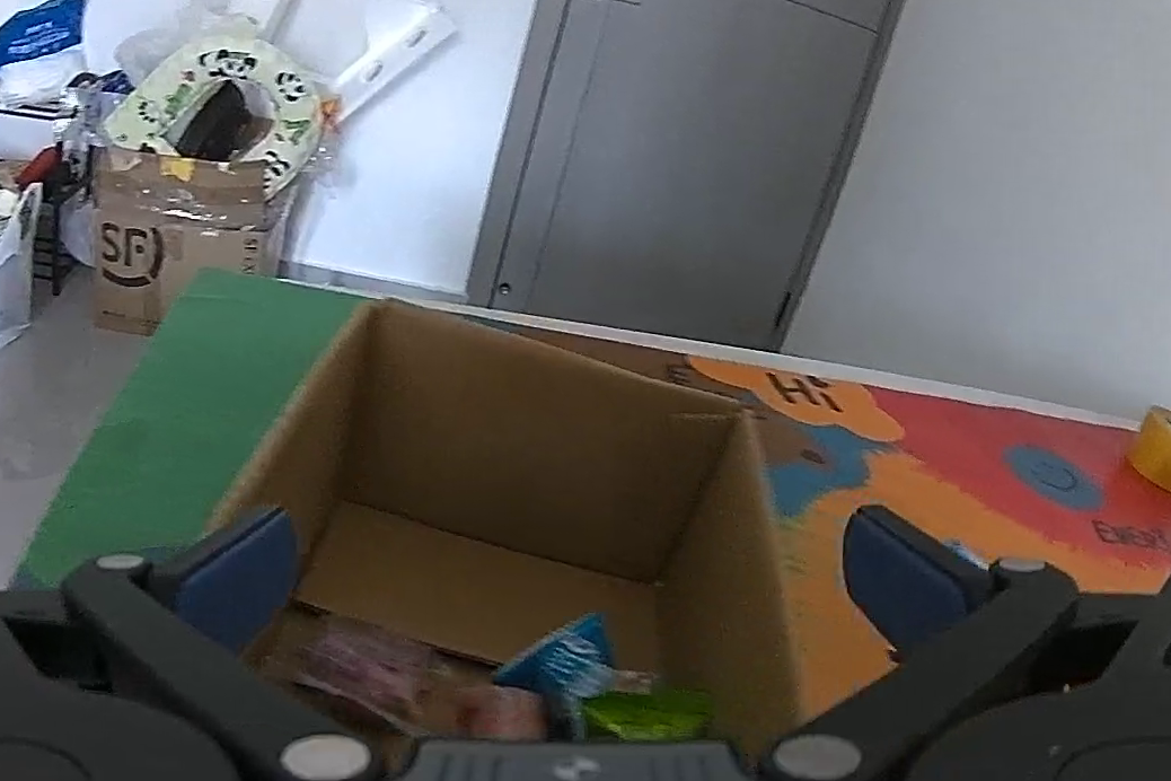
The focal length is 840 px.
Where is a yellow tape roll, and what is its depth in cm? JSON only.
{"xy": [1169, 447], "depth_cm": 61.2}
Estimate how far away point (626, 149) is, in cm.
201.5
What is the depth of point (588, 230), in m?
2.093
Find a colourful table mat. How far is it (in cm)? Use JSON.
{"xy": [954, 475], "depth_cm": 54.2}
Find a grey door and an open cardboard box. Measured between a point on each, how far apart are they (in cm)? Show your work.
Grey door: pixel (751, 12), depth ≈ 190.5 cm
Open cardboard box: pixel (469, 453), depth ≈ 33.7 cm
Difference across the image ≈ 91.0 cm
Depth difference = 190.5 − 33.7 = 156.8 cm
Total distance = √(difference across the image² + depth difference²) = √(91.0² + 156.8²) = 181.3 cm
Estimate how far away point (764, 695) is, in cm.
21.2
